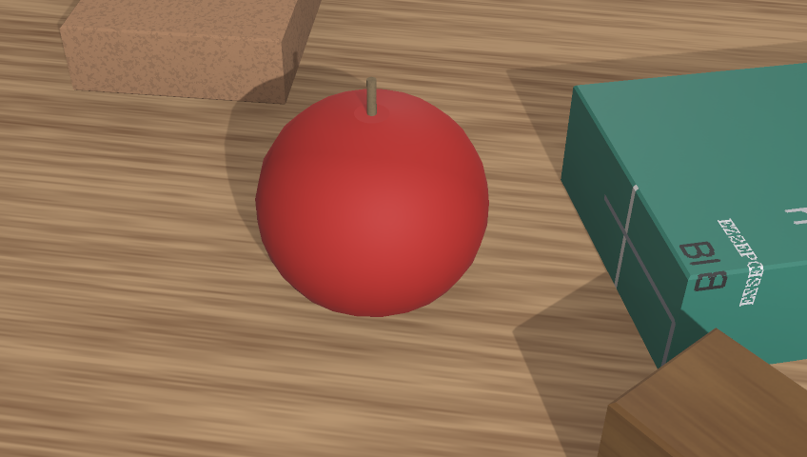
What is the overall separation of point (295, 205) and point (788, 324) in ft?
0.432

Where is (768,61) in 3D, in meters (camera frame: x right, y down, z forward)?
(0.142, -0.065, 0.405)

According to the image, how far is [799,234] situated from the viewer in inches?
10.49

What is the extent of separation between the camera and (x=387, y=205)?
25.6 centimetres

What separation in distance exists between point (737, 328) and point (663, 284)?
2.2cm

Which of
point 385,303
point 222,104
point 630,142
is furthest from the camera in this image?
point 222,104

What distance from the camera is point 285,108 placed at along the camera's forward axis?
37.6cm

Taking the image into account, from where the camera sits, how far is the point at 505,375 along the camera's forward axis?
0.279 meters

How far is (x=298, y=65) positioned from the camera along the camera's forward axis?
1.299 ft

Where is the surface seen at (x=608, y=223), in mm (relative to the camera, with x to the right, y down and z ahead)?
(60, -2, 304)

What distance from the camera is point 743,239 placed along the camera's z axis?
26.5cm

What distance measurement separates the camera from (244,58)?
367 millimetres

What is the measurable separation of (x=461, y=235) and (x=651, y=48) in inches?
7.14

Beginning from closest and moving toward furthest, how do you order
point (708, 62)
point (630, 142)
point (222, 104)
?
1. point (630, 142)
2. point (222, 104)
3. point (708, 62)

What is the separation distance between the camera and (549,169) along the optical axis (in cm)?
34.9

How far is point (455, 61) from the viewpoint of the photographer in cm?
40.2

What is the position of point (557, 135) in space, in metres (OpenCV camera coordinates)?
(0.054, -0.032, 0.365)

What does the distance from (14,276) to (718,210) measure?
200mm

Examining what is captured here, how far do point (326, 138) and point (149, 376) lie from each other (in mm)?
80

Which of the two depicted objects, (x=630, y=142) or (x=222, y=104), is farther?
(x=222, y=104)

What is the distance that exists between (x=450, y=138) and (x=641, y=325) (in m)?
0.075

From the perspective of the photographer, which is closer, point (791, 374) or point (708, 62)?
point (791, 374)

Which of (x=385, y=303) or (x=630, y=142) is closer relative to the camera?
(x=385, y=303)
